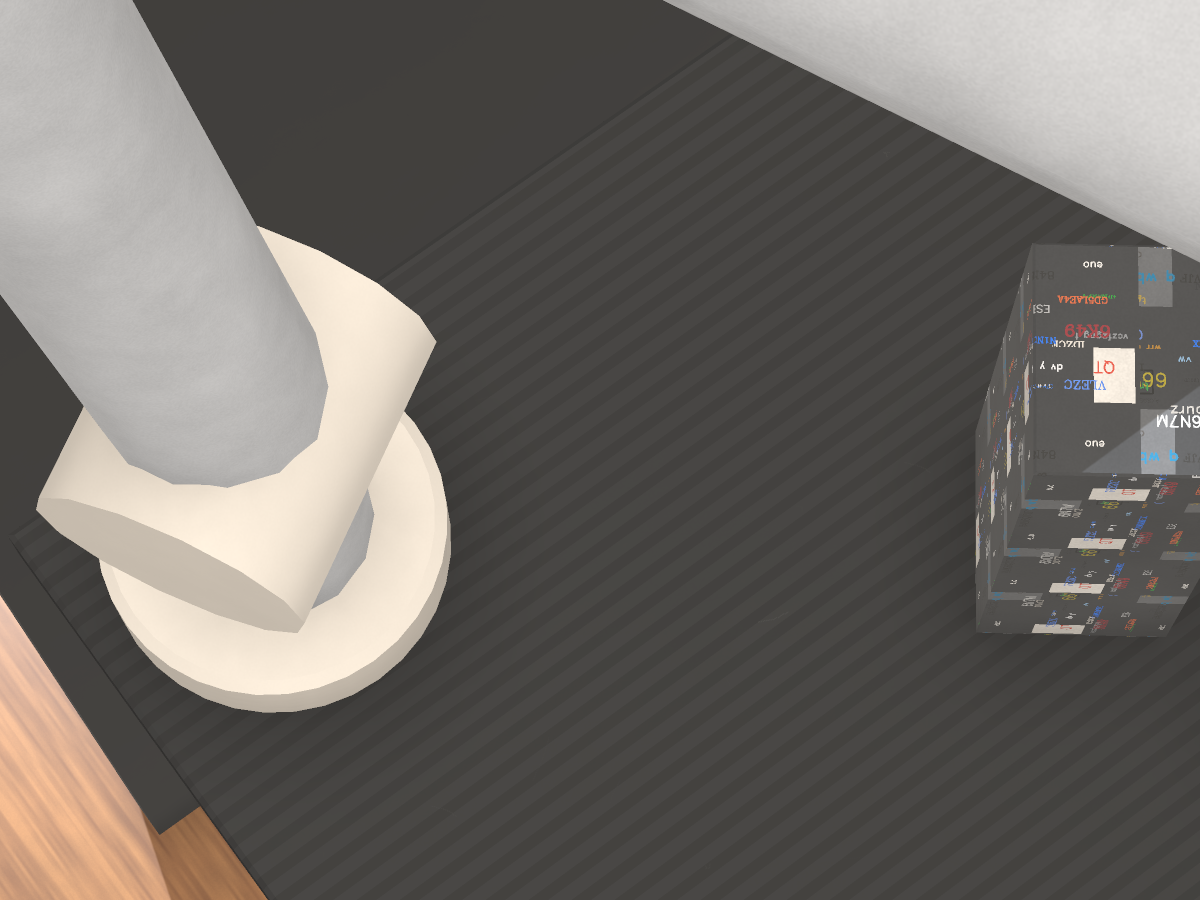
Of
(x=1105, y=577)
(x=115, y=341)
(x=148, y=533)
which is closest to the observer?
(x=115, y=341)

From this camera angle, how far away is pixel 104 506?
110.1cm

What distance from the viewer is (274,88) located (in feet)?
4.309

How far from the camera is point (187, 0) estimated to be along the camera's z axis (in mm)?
1206

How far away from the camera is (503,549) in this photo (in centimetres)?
128.9

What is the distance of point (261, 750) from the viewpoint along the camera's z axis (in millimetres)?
1269

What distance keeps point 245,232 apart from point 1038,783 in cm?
39.0

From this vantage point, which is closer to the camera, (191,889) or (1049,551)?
(1049,551)

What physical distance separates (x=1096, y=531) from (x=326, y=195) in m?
0.403

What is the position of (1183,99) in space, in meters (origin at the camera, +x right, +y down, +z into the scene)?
(0.089, -0.054, 0.570)

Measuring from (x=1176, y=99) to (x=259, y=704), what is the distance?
0.730 metres

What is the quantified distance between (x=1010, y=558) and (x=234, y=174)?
0.343 m

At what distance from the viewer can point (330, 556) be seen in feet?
3.724

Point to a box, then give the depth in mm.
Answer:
(1092, 446), 1094 mm

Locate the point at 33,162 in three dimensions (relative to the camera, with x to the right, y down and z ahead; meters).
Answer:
(-0.135, -0.068, 0.886)

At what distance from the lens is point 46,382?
4.619ft

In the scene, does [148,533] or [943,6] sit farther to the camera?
[148,533]

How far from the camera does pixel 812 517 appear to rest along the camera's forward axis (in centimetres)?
129.1
